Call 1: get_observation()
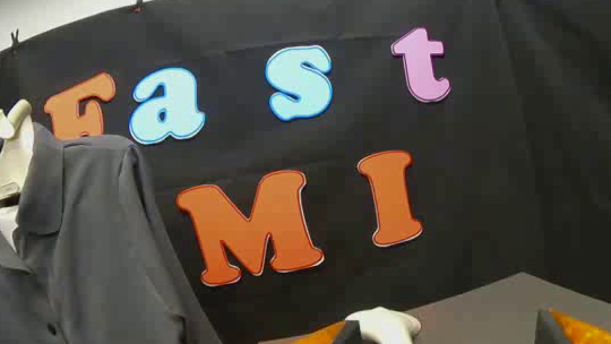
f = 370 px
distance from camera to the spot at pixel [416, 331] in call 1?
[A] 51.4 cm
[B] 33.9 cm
[A]
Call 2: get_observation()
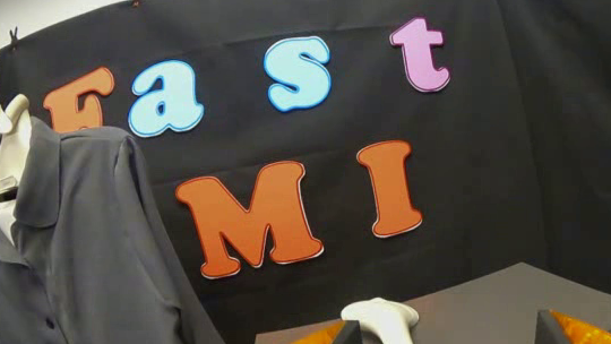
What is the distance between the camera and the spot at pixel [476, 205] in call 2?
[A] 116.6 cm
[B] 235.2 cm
[A]
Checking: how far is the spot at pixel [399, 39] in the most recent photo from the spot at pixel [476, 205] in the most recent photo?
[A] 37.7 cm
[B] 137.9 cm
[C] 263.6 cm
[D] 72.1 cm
[D]
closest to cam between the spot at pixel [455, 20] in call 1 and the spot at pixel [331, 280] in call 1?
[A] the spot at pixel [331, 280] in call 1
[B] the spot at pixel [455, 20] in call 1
[A]
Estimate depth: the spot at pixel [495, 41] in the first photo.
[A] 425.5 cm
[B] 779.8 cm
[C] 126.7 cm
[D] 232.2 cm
[C]
